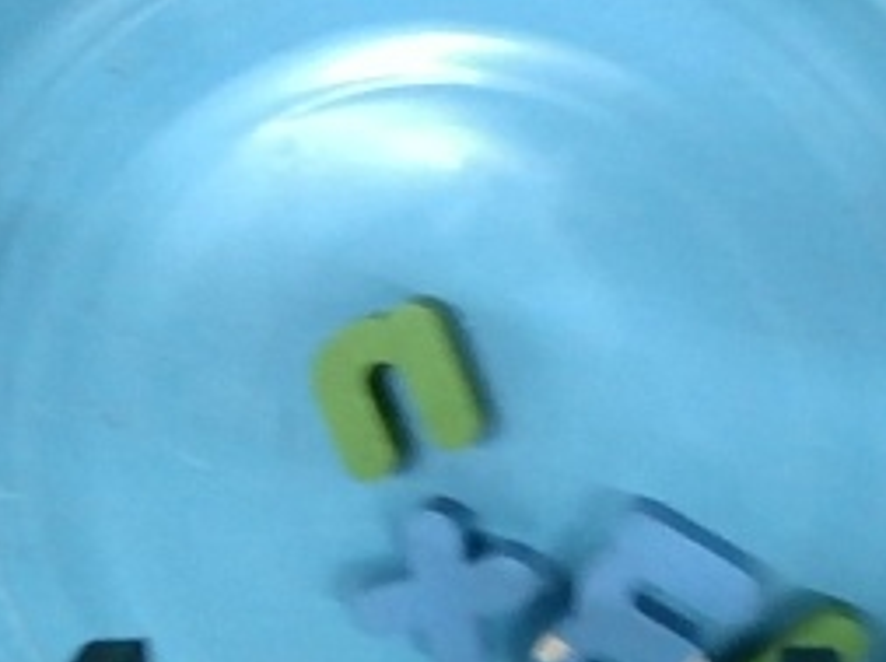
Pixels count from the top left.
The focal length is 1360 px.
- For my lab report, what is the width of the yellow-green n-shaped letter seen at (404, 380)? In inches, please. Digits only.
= 1.0
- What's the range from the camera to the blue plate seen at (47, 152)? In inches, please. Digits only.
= 8.2
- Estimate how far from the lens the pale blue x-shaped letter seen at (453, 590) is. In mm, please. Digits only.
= 213
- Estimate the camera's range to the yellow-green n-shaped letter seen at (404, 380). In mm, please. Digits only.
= 214
